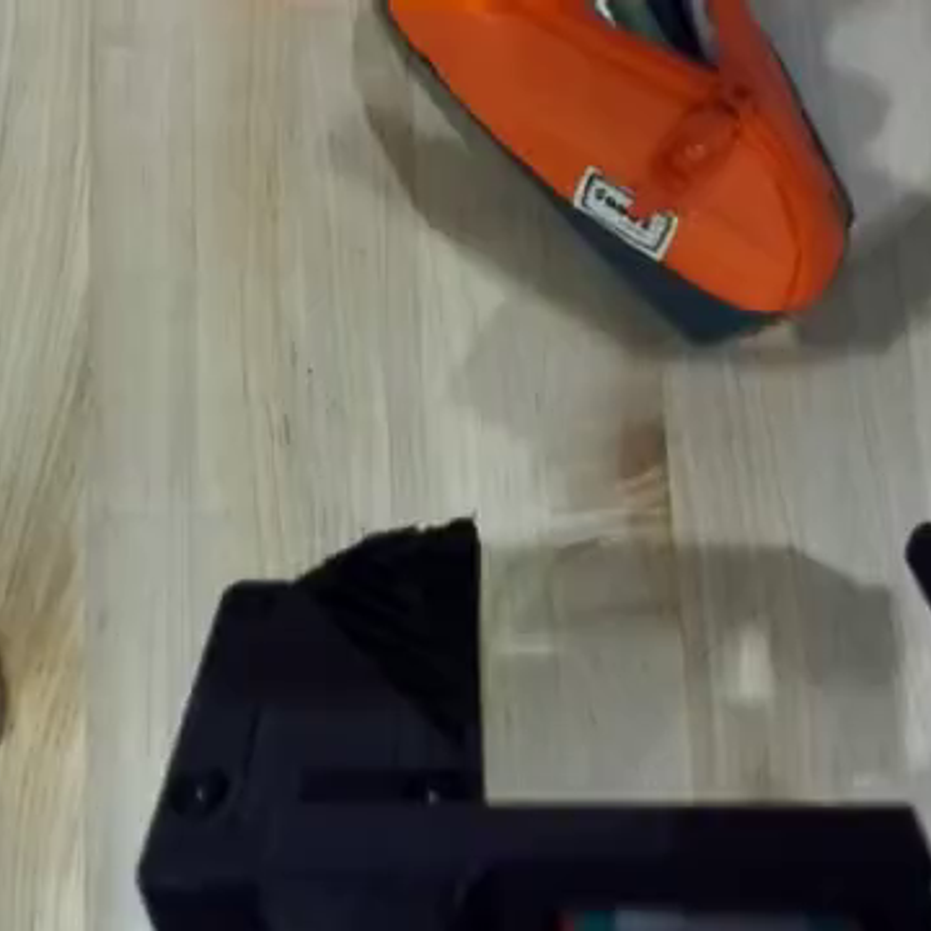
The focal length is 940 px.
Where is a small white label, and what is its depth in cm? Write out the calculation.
Location: (603, 197)
Edges: (580, 186), (670, 241)
Span in the image = sqrt((670 - 580)**2 + (241 - 186)**2) = 105 px
True span ~ 3.7 cm
Depth = focal length * true span / span in the image = 940 * 3.7 / 105 = 33.1 cm
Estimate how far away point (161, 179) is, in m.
0.389
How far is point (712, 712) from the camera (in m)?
0.339
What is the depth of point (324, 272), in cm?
37.7
